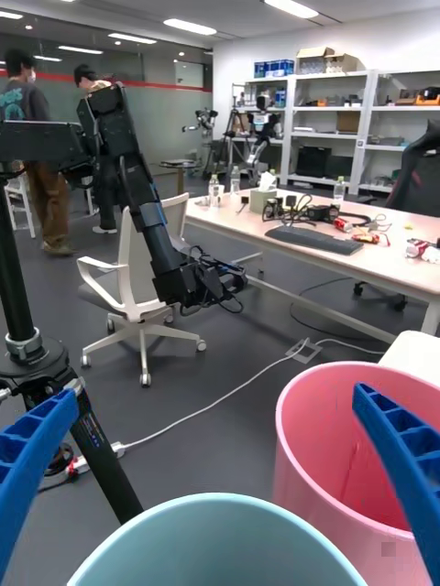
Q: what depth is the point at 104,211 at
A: 426 cm
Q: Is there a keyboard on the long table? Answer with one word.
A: Yes
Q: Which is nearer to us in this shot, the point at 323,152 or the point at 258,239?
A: the point at 258,239
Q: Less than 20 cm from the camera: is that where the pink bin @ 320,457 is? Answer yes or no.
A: no
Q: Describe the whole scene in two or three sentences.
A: This is an indoor workspace with a grey floor, where a black robotic arm on a stand is next to a white office chair and a long light-coloured table holding a keyboard, bottles and other small items. Two blue gripper fingers frame the foreground, with a light blue bin and a pink bin between and below them. In the background, two people are near a glass wall on the left, and white shelves stand against the far wall.
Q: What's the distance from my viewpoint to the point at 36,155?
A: 38 cm
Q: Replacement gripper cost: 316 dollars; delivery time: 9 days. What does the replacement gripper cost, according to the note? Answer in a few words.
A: 316 dollars
